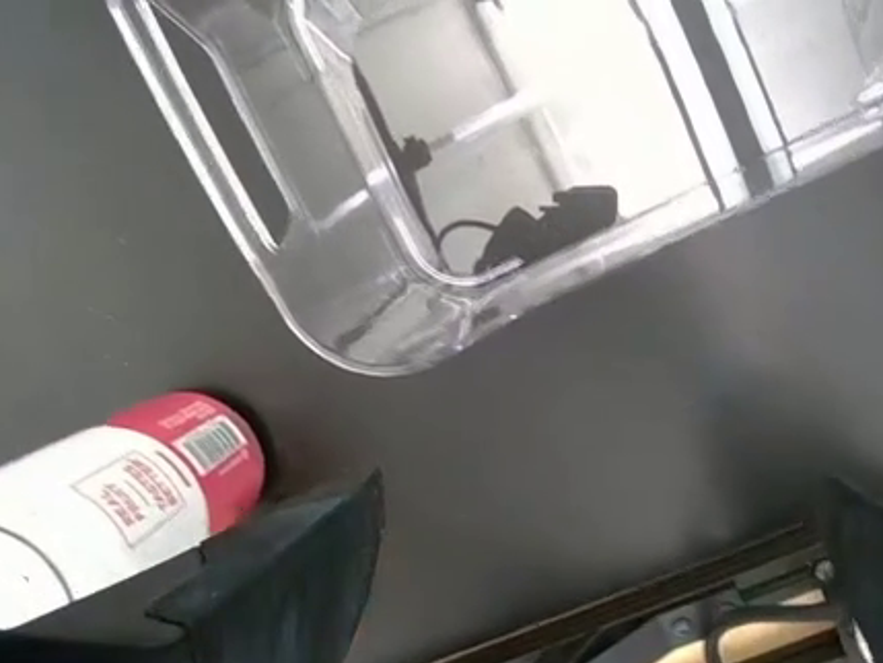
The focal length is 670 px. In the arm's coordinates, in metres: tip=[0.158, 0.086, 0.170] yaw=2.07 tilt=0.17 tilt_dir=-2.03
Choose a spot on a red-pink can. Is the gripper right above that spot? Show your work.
Red-pink can: at (108, 505)
Spot straight below the gripper: (610, 326)
Gap right in the image ≈ -0.155 m
Gap up in the image ≈ -0.043 m
Image right, in the arm's axes = (cos(yaw), sin(yaw)) = (cos(2.07), sin(2.07)) = (-0.479, 0.878)
Image up, in the arm's axes = (-sin(yaw), cos(yaw)) = (-0.878, -0.479)
Move = gap right × image right + gap up × image up = -0.155 × (-0.479, 0.878) + (-0.043) × (-0.878, -0.479) = (0.112, -0.115) m
New position = tip + move = (0.158, 0.086) + (0.112, -0.115) = (0.270, -0.029) m
Length of the move = √(0.112² + (-0.115)²) = 0.161 m
Lined up (within 0.02 m)? 0.161 ≥ 0.02, so no
